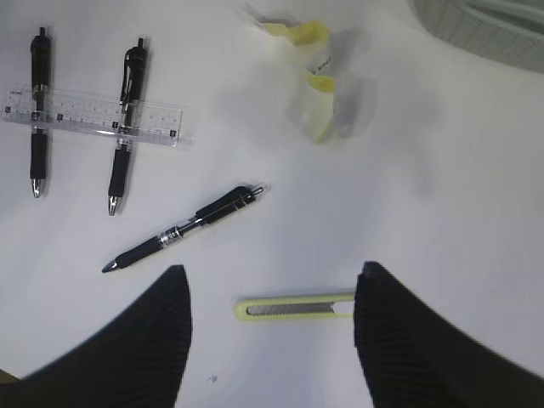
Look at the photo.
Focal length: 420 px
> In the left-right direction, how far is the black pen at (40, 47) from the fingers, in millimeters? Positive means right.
-191
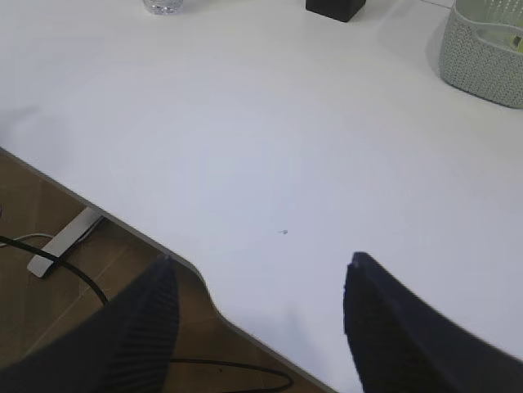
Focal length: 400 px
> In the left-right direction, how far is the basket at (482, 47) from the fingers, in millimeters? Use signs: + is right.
+258
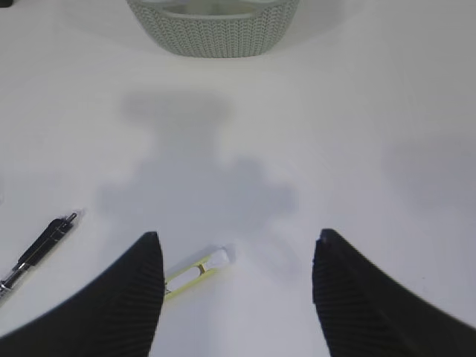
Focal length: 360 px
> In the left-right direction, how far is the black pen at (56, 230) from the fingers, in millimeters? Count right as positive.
-144
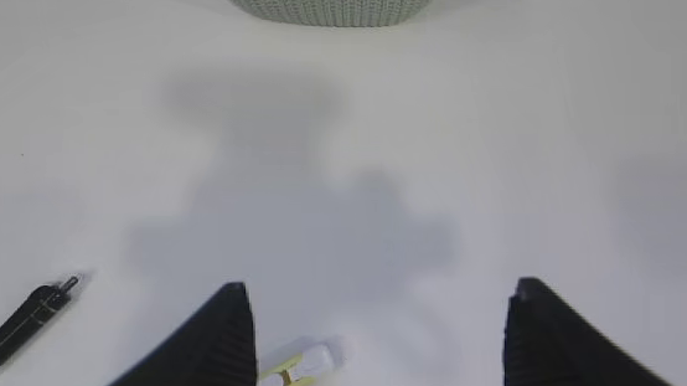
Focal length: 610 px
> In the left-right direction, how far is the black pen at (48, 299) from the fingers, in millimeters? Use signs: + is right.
-157
